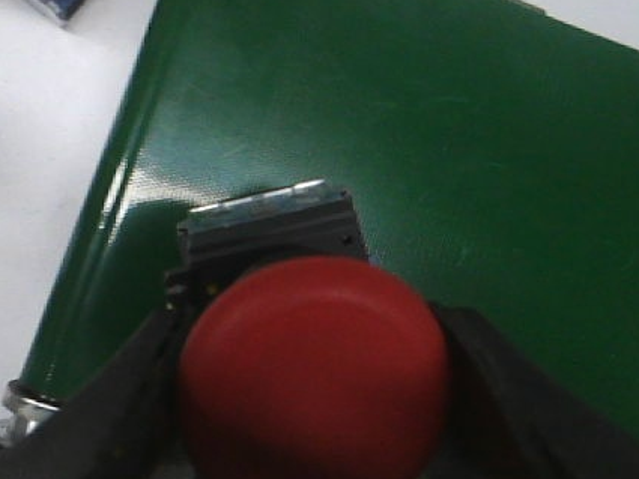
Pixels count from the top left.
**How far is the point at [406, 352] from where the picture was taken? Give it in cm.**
10.3 cm

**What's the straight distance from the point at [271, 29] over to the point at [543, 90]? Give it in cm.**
8.5 cm

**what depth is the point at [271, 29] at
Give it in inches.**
8.1 in

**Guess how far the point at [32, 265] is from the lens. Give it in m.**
0.260 m

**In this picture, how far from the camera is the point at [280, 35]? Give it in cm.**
20.7 cm

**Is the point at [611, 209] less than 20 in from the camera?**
yes

